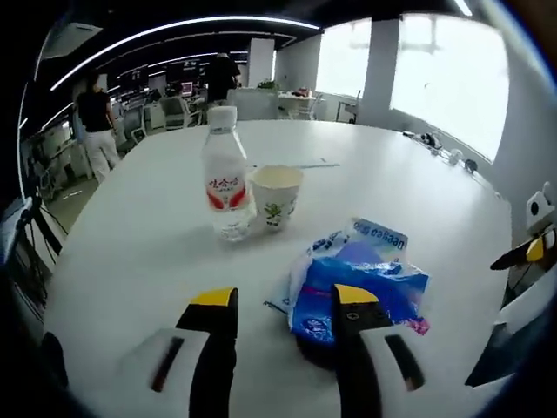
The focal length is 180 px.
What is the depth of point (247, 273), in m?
0.22
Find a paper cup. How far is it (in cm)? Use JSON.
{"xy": [273, 202], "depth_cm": 23.9}
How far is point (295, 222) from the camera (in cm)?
29.7
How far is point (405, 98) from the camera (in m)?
1.86
